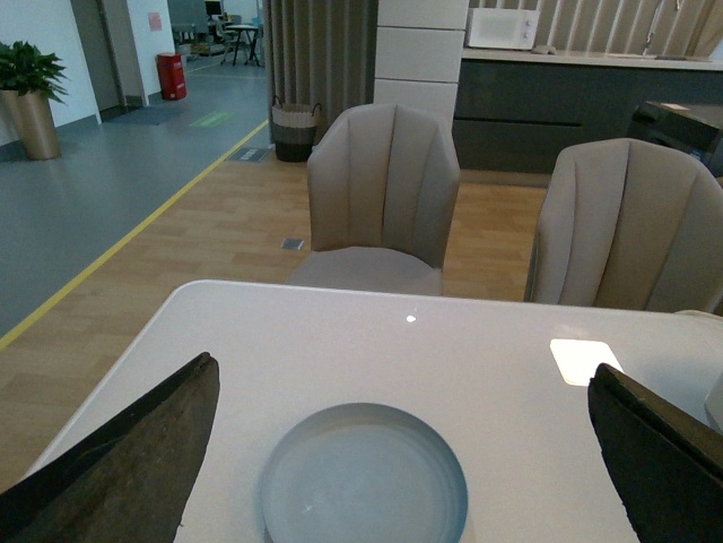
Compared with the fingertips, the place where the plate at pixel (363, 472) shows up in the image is lower.
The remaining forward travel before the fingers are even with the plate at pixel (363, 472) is 236 millimeters.
